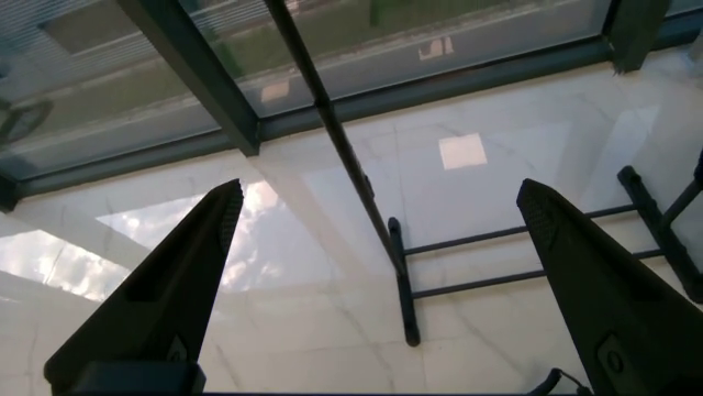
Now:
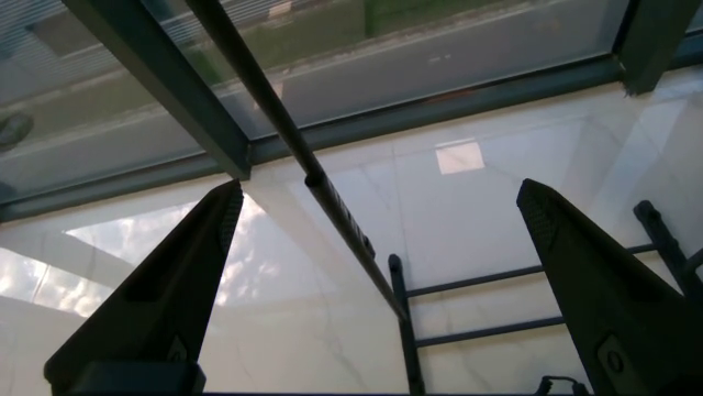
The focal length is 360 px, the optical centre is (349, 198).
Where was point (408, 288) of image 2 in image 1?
[406, 247]
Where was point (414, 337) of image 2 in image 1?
[411, 289]
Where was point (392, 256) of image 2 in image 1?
[392, 219]
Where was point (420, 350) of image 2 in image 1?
[416, 301]
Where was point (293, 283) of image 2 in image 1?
[299, 246]
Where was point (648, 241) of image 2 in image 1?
[629, 202]
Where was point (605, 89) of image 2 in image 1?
[596, 68]
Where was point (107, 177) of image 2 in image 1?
[123, 154]
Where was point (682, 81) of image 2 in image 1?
[667, 61]
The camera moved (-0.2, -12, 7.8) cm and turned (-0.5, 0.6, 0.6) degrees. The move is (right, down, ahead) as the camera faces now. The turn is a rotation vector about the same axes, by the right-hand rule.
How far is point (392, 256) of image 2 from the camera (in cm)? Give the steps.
Match in image 1: (392, 219)
Lens distortion: small
Without the rotation = (392, 219) rotated by (0.5, -0.6, -0.6) degrees = (388, 215)
Disparity in y = 215 - 256 = -41 px
Pixels from centre = 215 - 198 = 17 px
Depth = (focal length × move down - pixels from centre × move ahead) / disparity = (360 × (-12) - 17 × 7.8) / (-41) = (-4320 - 132.6) / (-41) = -4452.6 / (-41) = 108.6 cm
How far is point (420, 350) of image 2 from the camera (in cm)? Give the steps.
Match in image 1: (416, 301)
Lens distortion: small
Without the rotation = (416, 301) rotated by (0.5, -0.6, -0.6) degrees = (413, 297)
Disparity in y = 297 - 350 = -53 px
Pixels from centre = 297 - 198 = 99 px
Depth = (focal length × move down - pixels from centre × move ahead) / disparity = (360 × (-12) - 99 × 7.8) / (-53) = (-4320 - 772.2) / (-53) = -5092.2 / (-53) = 96.1 cm
